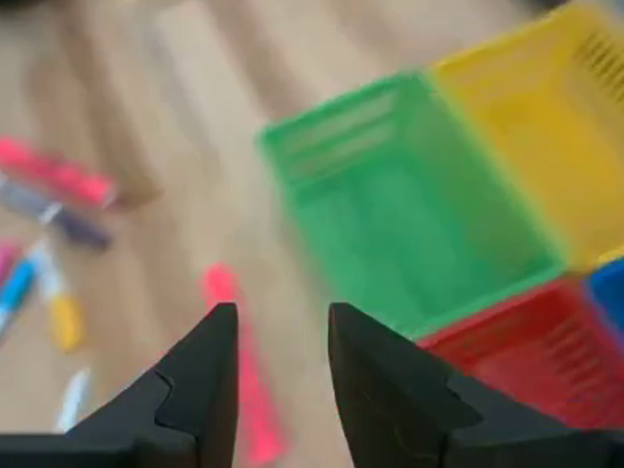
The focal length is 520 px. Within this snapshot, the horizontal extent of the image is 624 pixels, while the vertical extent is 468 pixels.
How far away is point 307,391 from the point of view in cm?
31.2

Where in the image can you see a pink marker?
(243, 372)

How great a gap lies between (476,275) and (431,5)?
23.3cm

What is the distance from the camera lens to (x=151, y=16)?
0.450 meters

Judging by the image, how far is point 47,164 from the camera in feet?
1.227

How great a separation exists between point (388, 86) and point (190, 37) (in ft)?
0.642

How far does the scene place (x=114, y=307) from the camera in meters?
0.336

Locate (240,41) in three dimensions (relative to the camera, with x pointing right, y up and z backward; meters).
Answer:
(-0.061, 0.162, -0.432)

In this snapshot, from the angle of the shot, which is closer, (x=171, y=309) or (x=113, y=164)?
(x=171, y=309)

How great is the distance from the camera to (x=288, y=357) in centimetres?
32.0

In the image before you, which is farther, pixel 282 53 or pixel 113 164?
pixel 282 53

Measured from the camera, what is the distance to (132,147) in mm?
391

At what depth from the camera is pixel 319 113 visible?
33.1 cm

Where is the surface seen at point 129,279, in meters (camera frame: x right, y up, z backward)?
(-0.126, -0.031, -0.345)

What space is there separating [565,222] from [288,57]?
233 millimetres

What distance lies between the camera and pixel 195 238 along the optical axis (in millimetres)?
356

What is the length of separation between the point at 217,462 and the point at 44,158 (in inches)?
14.79

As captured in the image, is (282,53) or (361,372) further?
(282,53)
